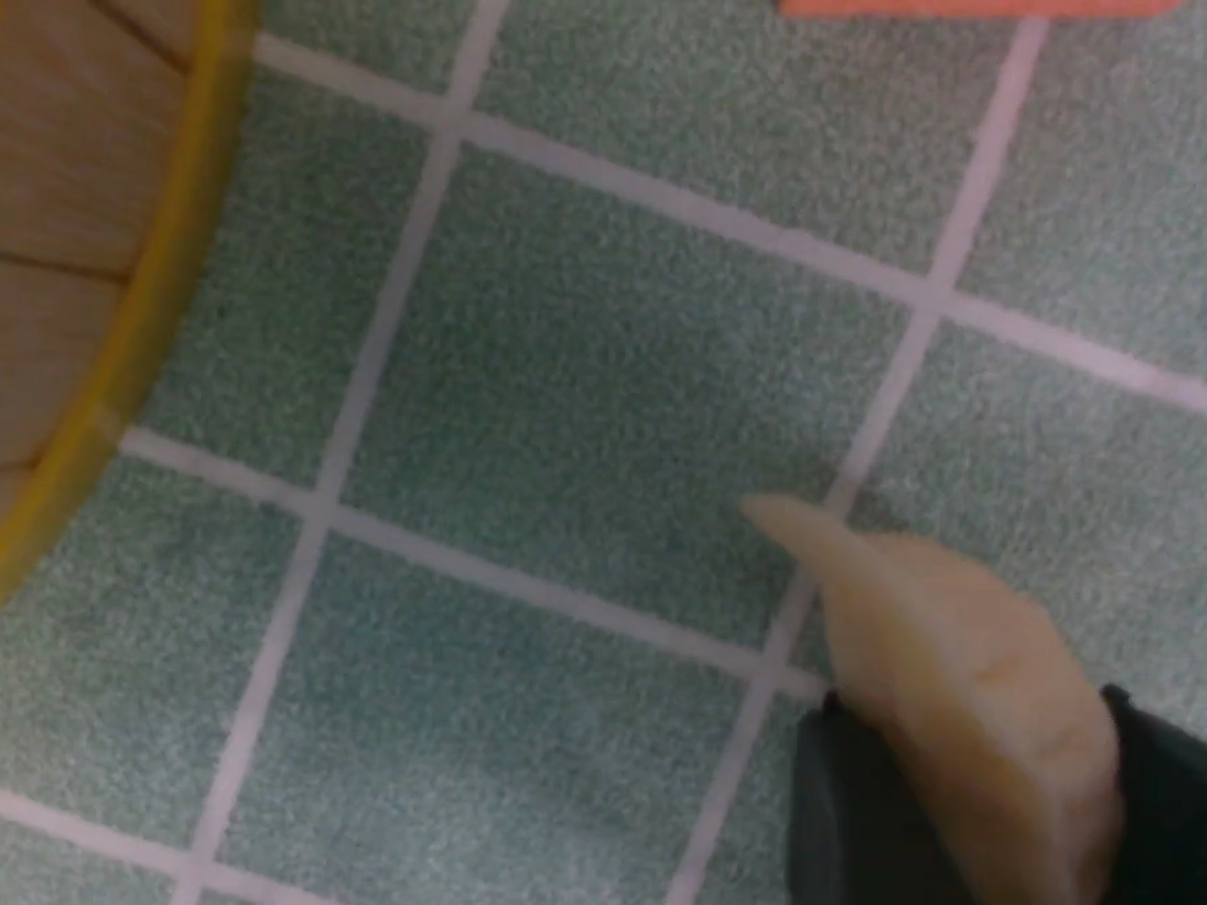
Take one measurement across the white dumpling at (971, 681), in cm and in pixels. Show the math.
Real span ~ 1.7 cm
Opposite edges: (886, 739), (1052, 626)
Span in pixels = sqrt((1052 - 886)**2 + (739 - 626)**2) = 201 px
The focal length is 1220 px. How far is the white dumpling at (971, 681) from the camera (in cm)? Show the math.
Distance = focal length * real span / span in pixels = 1220 * 1.7 / 201 = 10.3 cm
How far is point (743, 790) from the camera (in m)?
0.126
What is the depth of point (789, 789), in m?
0.126
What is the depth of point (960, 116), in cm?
11.7
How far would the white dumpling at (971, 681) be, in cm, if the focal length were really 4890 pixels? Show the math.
Distance = focal length * real span / span in pixels = 4890 * 1.7 / 201 = 41.4 cm
